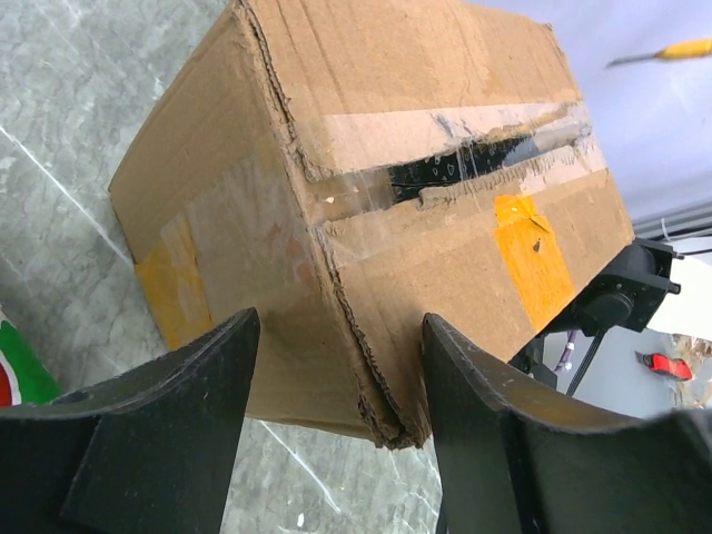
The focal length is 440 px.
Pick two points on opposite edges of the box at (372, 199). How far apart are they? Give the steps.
Physical size: about 15.8 cm
Edge pixels: (208, 34), (520, 347)
Apparent size = sqrt((520 - 208)^2 + (347 - 34)^2) = 442 px
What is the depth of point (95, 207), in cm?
25.3
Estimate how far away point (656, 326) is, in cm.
40.4
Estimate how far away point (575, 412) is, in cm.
6.8
